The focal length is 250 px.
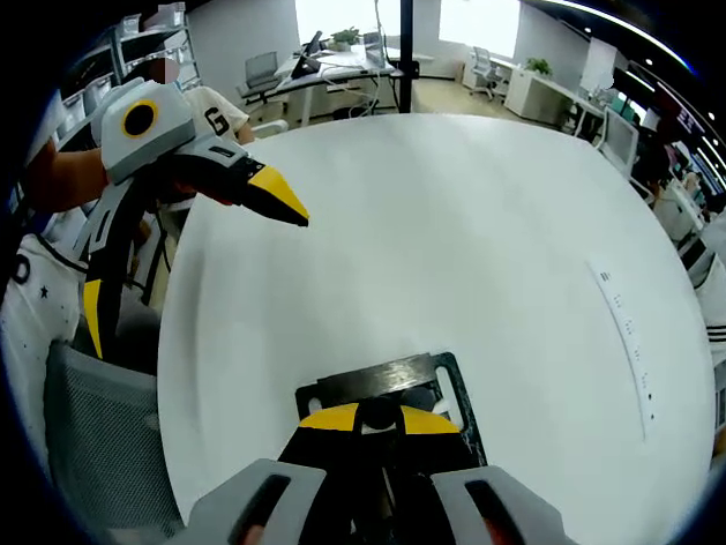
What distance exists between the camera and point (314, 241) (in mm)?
277

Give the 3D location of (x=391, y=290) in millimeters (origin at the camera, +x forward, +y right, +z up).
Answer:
(237, 28, -17)

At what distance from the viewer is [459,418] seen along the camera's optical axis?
6.51 inches

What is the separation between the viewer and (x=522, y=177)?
343mm

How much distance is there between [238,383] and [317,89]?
266.3 centimetres

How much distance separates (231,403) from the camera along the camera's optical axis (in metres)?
0.182

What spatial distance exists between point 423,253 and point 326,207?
13.9cm

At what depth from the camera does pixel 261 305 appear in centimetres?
23.7

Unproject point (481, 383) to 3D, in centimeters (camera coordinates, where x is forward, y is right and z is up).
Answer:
(18.1, 10.4, -9.7)

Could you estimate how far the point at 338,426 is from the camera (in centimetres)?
8.0

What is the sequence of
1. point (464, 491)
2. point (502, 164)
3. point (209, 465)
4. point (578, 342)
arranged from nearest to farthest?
1. point (464, 491)
2. point (209, 465)
3. point (578, 342)
4. point (502, 164)

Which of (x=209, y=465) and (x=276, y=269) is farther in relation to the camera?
(x=276, y=269)

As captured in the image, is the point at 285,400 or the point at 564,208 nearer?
the point at 285,400

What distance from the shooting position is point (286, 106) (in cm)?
252.5

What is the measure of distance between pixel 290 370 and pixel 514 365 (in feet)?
0.680

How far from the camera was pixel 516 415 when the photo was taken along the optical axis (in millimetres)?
160

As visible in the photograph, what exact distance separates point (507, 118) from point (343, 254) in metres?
3.196
